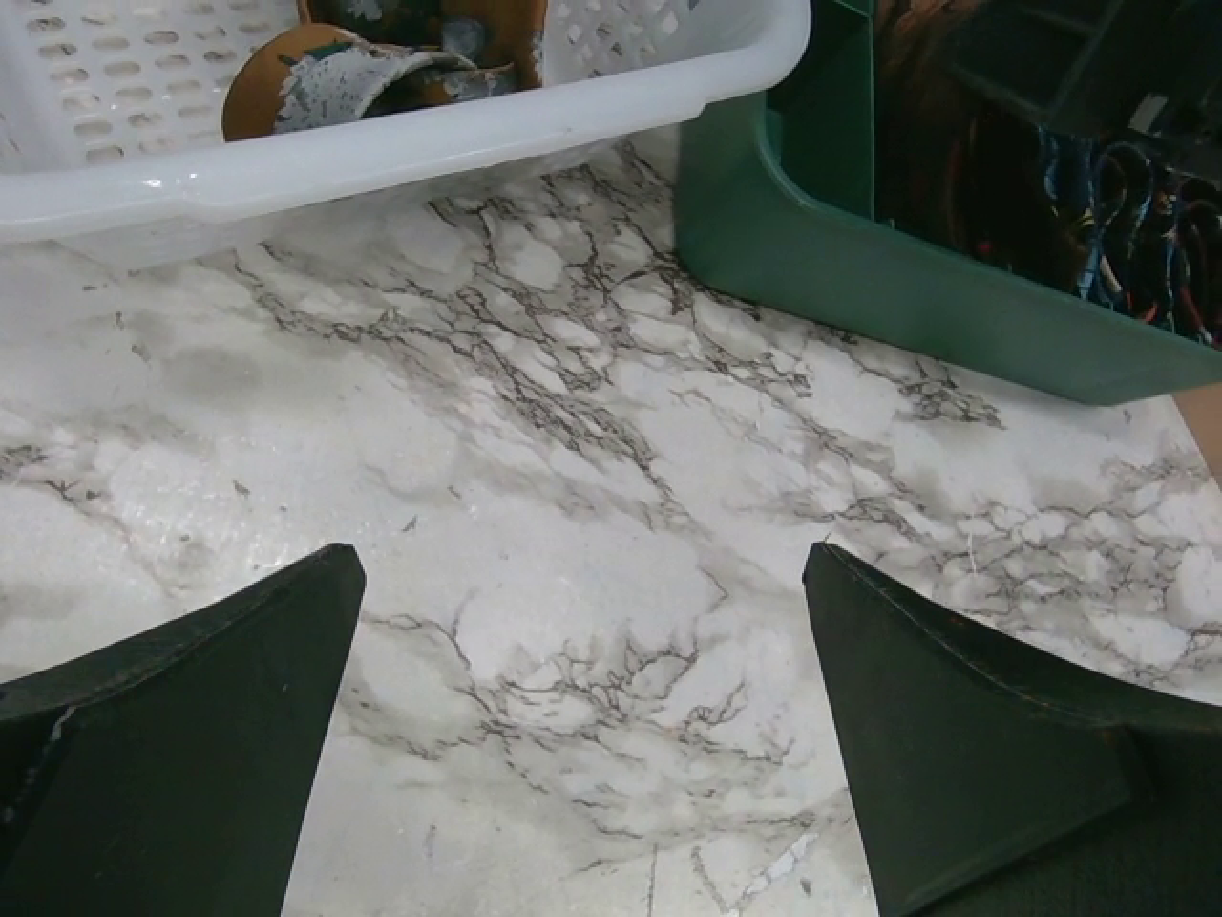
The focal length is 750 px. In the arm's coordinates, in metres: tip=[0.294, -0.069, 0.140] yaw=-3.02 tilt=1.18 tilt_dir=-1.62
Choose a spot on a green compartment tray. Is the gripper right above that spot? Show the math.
Green compartment tray: at (778, 230)
Going straight down, the gripper lands at: (456, 613)
Error right in the image ~ 0.097 m
Error up in the image ~ 0.136 m
Image right, in the arm's axes = (cos(yaw), sin(yaw)) = (cos(-3.02), sin(-3.02)) = (-0.993, -0.121)
Image up, in the arm's axes = (-sin(yaw), cos(yaw)) = (0.121, -0.993)
Move = error right * image right + error up * image up = 0.097 * (-0.993, -0.121) + 0.136 * (0.121, -0.993) = (-0.080, -0.147) m
Goal = tip + move = (0.294, -0.069) + (-0.080, -0.147) = (0.214, -0.216) m
Distance to move = sqrt((-0.080)**2 + (-0.147)**2) = 0.167 m
Lined up (within 0.02 m)? 0.167 >= 0.02, so no
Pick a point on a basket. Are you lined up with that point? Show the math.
Basket: at (128, 56)
Going straight down, the gripper lands at: (456, 613)
Error right in the image ~ -0.125 m
Error up in the image ~ 0.183 m
Image right, in the arm's axes = (cos(yaw), sin(yaw)) = (cos(-3.02), sin(-3.02)) = (-0.993, -0.121)
Image up, in the arm's axes = (-sin(yaw), cos(yaw)) = (0.121, -0.993)
Move = error right * image right + error up * image up = -0.125 * (-0.993, -0.121) + 0.183 * (0.121, -0.993) = (0.146, -0.167) m
Goal = tip + move = (0.294, -0.069) + (0.146, -0.167) = (0.440, -0.236) m
Distance to move = sqrt(0.146**2 + (-0.167)**2) = 0.222 m
Lined up (within 0.02 m)? 0.222 >= 0.02, so no
